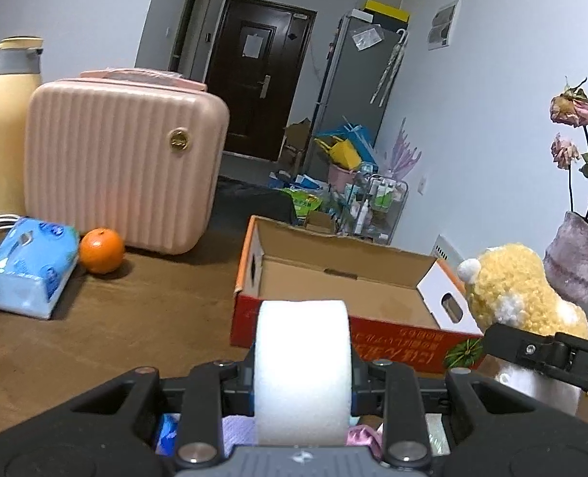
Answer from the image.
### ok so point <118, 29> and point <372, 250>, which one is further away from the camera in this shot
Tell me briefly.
Looking at point <118, 29> and point <372, 250>, the one further back is point <118, 29>.

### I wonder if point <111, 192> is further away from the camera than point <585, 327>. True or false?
true

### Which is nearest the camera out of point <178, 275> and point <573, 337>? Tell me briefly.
Between point <178, 275> and point <573, 337>, the one closer to the camera is point <573, 337>.

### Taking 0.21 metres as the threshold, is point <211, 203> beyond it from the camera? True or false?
true

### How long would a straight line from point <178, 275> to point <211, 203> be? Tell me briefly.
Measured in 3D, the distance from point <178, 275> to point <211, 203> is 0.117 metres.

